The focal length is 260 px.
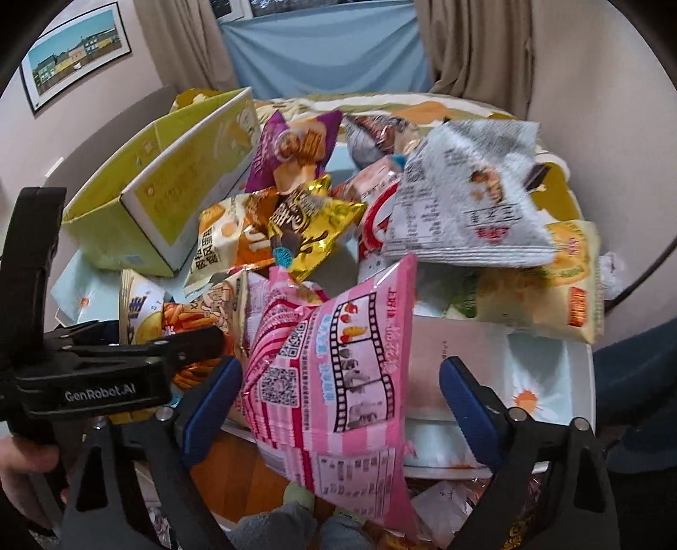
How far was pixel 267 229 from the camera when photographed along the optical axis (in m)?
0.21

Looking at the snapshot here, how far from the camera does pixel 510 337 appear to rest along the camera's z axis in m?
0.16

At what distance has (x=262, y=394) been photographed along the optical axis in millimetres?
85

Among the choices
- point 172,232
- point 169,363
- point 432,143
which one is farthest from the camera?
point 172,232

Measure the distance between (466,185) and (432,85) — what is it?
4.722 ft

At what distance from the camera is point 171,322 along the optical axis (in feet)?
0.48

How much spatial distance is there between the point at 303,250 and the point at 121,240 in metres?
0.21

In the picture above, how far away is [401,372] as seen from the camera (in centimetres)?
7.9

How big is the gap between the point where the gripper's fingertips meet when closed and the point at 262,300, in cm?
7.0

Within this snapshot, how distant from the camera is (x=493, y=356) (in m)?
0.14

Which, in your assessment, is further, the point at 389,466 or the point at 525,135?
the point at 525,135

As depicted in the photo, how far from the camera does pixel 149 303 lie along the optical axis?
0.485ft

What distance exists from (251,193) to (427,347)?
0.707 feet

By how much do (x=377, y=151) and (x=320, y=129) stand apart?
7.5 centimetres

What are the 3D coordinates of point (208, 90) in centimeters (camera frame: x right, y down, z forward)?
(-65.6, -99.9, 90.0)

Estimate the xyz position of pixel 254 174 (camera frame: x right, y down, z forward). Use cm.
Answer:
(-9.2, -12.6, 25.7)

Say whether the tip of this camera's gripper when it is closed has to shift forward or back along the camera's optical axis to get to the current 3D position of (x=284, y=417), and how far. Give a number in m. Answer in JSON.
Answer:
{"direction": "back", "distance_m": 0.047}

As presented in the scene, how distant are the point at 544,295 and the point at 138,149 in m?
0.62

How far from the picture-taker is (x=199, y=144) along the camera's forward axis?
0.24m

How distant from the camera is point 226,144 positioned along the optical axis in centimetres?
29.7

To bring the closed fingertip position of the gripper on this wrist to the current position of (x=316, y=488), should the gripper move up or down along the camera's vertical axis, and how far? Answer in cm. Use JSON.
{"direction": "down", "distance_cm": 4.5}

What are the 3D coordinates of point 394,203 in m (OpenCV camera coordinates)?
(0.038, -0.058, 0.167)

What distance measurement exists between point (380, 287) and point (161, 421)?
0.276ft

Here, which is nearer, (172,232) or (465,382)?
(465,382)

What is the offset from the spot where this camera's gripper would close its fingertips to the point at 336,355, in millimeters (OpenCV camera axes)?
(-2, -16, -51)

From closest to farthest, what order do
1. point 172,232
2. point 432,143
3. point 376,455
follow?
point 376,455 < point 432,143 < point 172,232

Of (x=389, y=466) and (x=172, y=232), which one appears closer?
(x=389, y=466)
